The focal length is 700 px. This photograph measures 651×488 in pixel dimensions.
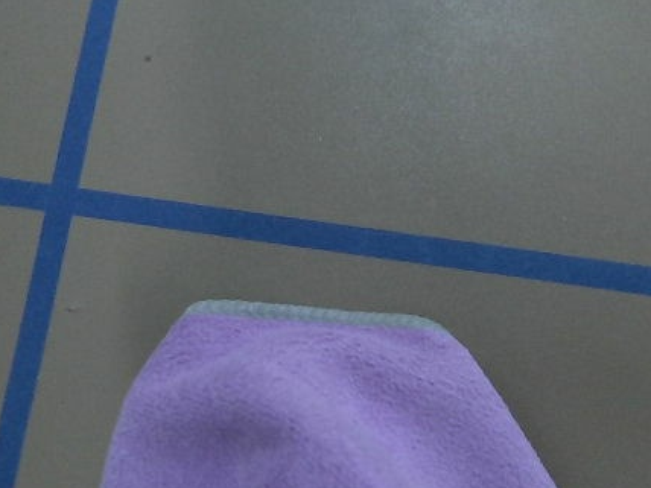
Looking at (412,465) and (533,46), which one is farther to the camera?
(533,46)

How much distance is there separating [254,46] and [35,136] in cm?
8.7

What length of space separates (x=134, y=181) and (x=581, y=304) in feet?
0.54

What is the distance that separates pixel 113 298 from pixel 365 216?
9.4 centimetres

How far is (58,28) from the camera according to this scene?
26.4 cm

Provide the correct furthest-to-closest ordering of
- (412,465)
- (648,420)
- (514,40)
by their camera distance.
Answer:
(514,40) → (648,420) → (412,465)

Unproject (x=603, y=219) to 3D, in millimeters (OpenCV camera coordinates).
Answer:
(98, -9, 246)

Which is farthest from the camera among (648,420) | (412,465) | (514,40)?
(514,40)

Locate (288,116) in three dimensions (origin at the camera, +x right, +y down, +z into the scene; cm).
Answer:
(-1.4, -4.7, 25.6)

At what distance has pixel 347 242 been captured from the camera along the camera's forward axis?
0.25 metres

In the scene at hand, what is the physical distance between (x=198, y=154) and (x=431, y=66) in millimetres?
91

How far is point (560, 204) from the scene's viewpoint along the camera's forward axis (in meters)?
0.25

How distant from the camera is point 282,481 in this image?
0.601 feet

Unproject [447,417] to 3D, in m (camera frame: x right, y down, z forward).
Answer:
(0.039, 0.055, 0.222)

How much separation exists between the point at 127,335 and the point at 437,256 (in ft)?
0.37

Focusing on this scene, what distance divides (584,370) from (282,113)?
5.50 inches

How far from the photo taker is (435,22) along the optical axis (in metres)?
0.26

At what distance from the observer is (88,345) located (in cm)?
24.7

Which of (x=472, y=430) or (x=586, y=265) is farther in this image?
(x=586, y=265)

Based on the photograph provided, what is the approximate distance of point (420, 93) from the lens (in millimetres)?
255

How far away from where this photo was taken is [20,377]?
0.810 ft

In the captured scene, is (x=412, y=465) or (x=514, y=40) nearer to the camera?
(x=412, y=465)

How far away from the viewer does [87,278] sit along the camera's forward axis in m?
0.25
